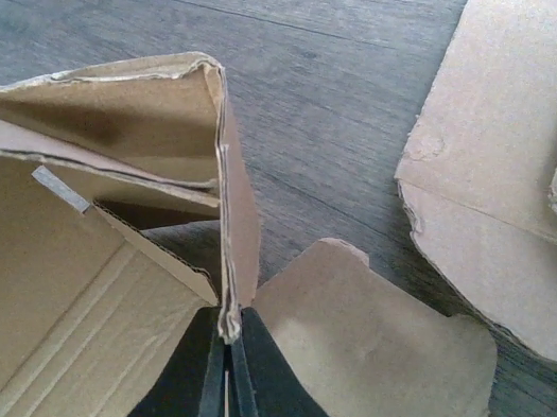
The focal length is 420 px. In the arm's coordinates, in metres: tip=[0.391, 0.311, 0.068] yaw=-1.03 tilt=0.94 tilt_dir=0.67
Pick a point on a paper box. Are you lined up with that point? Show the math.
Paper box: at (37, 317)
Spot straight below the gripper: (225, 331)
Error right in the picture ≈ -0.069 m
Error up in the picture ≈ 0.010 m
Picture right, in the arm's axes = (cos(yaw), sin(yaw)) = (cos(-1.03), sin(-1.03)) = (0.515, -0.857)
Picture up, in the arm's axes = (-sin(yaw), cos(yaw)) = (0.857, 0.515)
Move = error right × picture right + error up × picture up = -0.069 × (0.515, -0.857) + 0.010 × (0.857, 0.515) = (-0.027, 0.064) m
Target = tip + move = (0.391, 0.311) + (-0.027, 0.064) = (0.364, 0.375) m
Distance to move = √((-0.027)² + 0.064²) = 0.069 m
Lined up (within 0.02 m)? 0.069 ≥ 0.02, so no
